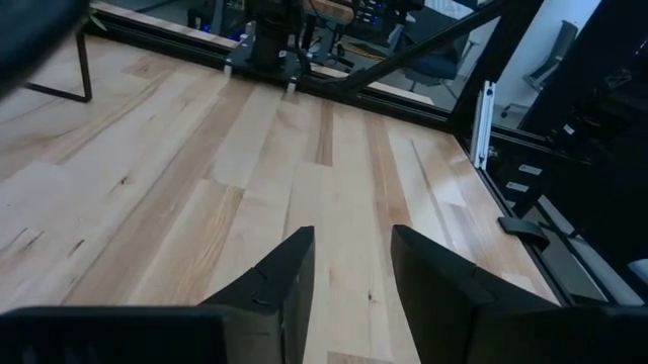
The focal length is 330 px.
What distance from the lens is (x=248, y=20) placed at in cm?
50.9

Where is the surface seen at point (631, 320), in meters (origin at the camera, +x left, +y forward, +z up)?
(-0.033, 0.035, -0.015)

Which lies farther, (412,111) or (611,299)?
(611,299)

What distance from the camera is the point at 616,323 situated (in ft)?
0.116

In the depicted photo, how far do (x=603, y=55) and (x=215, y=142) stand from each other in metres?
2.732

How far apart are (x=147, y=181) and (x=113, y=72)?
0.831 feet

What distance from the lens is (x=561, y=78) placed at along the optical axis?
244.0 centimetres

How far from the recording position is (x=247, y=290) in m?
0.063

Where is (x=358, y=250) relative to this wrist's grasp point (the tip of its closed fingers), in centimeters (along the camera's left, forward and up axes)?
(-2.0, 19.5, -4.1)

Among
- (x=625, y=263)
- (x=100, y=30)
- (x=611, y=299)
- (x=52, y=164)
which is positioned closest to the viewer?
(x=52, y=164)

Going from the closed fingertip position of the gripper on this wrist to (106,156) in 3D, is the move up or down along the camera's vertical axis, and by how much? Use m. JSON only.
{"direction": "up", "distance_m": 0.047}

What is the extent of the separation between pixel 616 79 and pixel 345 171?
529 millimetres

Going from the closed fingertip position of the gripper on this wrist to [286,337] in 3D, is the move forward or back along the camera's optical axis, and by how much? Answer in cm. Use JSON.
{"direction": "back", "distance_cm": 4.6}

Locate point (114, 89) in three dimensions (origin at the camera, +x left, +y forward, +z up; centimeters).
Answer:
(27.1, 41.6, 12.3)

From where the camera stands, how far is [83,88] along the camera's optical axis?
36.9 centimetres

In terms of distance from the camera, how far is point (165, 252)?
246 millimetres

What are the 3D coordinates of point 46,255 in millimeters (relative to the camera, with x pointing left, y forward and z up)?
(189, 218, -47)

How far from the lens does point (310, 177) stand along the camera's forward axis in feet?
1.239

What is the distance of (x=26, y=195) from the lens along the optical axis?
252mm

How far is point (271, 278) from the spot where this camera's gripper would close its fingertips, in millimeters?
46

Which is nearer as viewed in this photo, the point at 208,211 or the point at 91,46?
the point at 208,211

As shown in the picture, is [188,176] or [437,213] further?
[437,213]

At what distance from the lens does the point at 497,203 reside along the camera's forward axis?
0.448 meters

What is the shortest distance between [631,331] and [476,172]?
1.701 feet

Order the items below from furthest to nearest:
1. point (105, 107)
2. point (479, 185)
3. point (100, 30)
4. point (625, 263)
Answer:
point (625, 263)
point (100, 30)
point (479, 185)
point (105, 107)

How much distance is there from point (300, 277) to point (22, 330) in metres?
0.048

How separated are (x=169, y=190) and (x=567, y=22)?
4.008 metres
